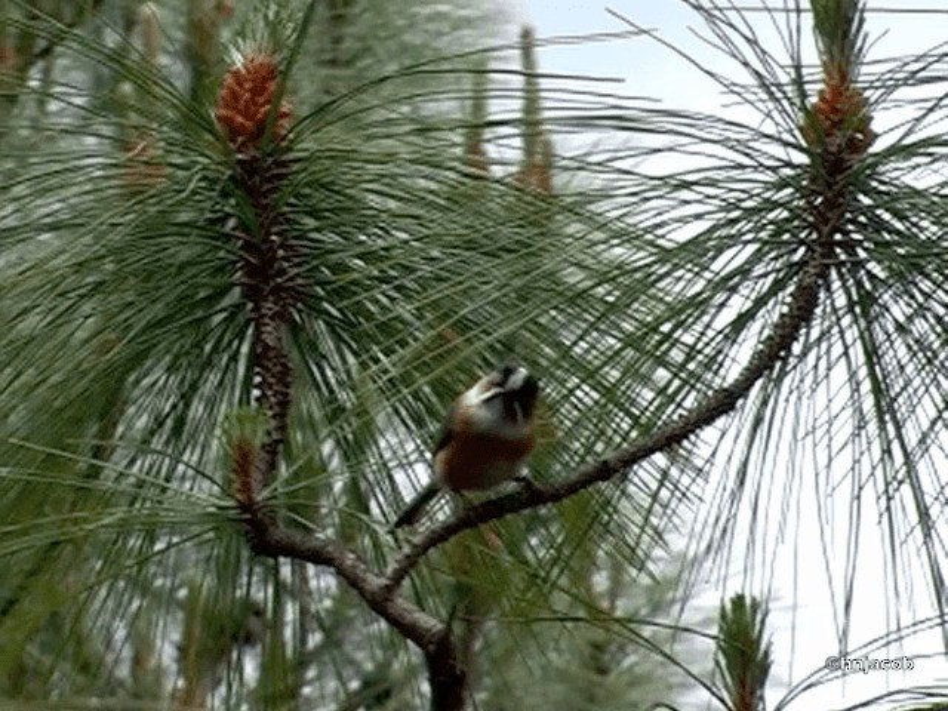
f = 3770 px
- I'm about to grab the reddish pine cone at x=251, y=102. How wide is it?
- 0.04 metres
- Let me know whether the small perched bird at x=482, y=437 exceeds 0.026 metres in width. (yes/no)
- yes
- What's the distance between the thick brown branch at x=656, y=437 and the reddish pine cone at x=251, y=102?
- 0.34 metres
- From end to end, how long is the small perched bird at x=482, y=437?
- 0.10 metres
- Please report the distance between the lens and the reddish pine cone at x=251, y=102.
- 1.98 metres
